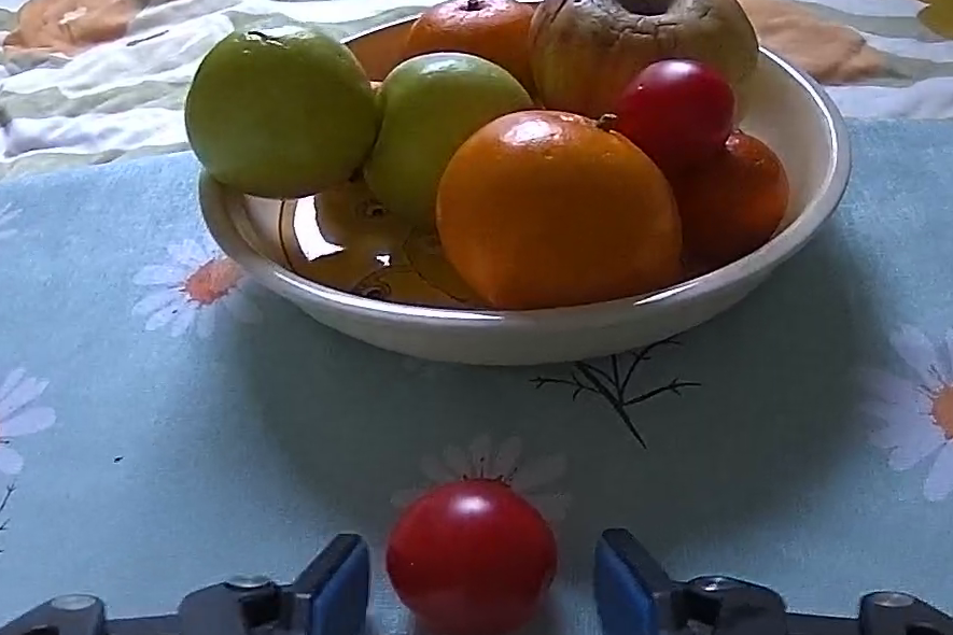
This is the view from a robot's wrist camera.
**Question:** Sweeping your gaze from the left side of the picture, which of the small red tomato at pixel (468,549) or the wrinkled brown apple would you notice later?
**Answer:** the wrinkled brown apple

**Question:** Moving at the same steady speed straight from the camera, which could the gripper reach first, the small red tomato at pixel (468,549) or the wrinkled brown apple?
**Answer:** the small red tomato

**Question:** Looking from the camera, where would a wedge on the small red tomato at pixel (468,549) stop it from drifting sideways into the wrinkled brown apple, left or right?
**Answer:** right

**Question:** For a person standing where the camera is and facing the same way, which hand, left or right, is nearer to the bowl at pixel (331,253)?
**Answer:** left

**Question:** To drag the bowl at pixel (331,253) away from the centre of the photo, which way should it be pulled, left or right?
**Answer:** left

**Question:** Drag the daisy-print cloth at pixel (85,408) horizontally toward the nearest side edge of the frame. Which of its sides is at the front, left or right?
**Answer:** left

